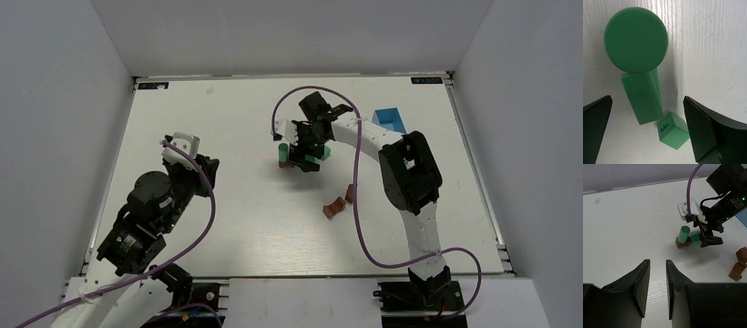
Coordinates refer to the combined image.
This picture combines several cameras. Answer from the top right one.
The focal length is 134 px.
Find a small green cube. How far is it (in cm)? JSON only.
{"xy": [673, 130], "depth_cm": 15.9}
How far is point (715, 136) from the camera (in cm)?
7.6
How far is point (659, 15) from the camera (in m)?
0.14
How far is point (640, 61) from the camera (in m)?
0.06
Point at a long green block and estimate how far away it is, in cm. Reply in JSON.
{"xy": [643, 97], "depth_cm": 13.7}
